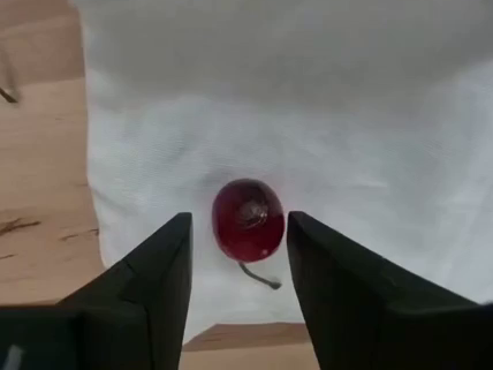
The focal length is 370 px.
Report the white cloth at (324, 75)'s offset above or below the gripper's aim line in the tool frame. up 1.7 inches
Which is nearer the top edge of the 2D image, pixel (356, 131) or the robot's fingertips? pixel (356, 131)
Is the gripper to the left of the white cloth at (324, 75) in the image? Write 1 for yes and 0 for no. 1
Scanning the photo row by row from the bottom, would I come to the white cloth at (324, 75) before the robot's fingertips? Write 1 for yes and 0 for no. 0
